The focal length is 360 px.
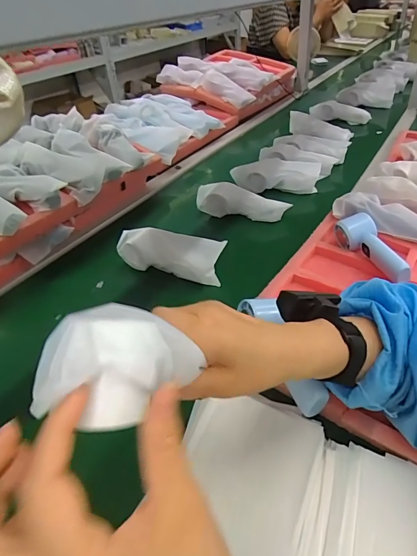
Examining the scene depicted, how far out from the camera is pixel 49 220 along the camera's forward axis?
2.098 ft

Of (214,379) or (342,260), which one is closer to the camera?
(214,379)

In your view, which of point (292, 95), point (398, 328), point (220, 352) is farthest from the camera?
point (292, 95)

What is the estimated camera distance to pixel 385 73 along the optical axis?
126.6 centimetres

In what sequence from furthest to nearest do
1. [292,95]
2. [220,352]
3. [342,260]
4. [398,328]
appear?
1. [292,95]
2. [342,260]
3. [398,328]
4. [220,352]

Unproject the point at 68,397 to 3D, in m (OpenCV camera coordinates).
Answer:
(-0.064, 0.054, 0.186)

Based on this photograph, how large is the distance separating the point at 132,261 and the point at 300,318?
1.193 feet

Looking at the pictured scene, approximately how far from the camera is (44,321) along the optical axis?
2.006ft

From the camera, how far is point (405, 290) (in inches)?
14.42

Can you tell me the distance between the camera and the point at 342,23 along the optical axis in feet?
5.275

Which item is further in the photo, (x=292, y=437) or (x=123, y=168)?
(x=123, y=168)

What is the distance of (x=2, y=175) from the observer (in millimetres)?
647

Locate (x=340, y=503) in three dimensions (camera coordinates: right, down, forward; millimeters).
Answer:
(126, 208, 353)

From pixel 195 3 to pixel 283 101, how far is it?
103.9 cm

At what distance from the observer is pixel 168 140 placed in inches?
36.39

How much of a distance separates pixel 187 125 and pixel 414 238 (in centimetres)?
67.3

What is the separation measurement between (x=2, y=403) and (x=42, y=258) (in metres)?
0.232

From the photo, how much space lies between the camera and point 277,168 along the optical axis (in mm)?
779

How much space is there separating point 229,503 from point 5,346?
416 mm

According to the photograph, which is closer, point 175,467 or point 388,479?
point 175,467

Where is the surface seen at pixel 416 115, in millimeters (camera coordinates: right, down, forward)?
(689, -539, 1069)

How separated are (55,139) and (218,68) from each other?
0.662 meters

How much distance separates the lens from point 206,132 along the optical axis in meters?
0.978
